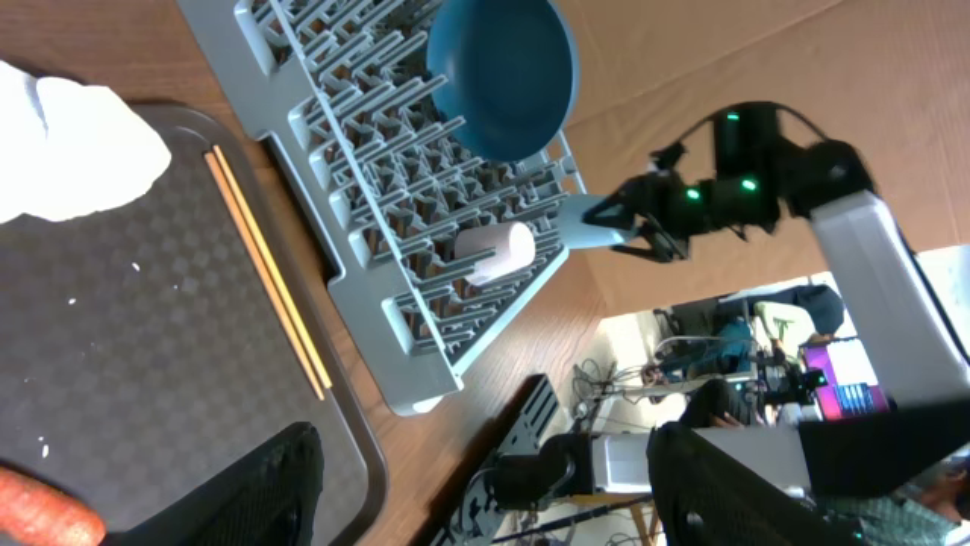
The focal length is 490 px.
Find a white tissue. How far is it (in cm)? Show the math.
Location: (85, 156)
Opposite edges: (85, 87), (85, 214)
Size in pixels = 214 - 87 = 127 px
True size ≈ 8.5 cm
Depth = focal length × true size / size in pixels = 490 × 8.5 / 127 = 32.8 cm
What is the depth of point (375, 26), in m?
0.584
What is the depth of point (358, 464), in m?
0.474
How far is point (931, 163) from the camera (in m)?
0.726
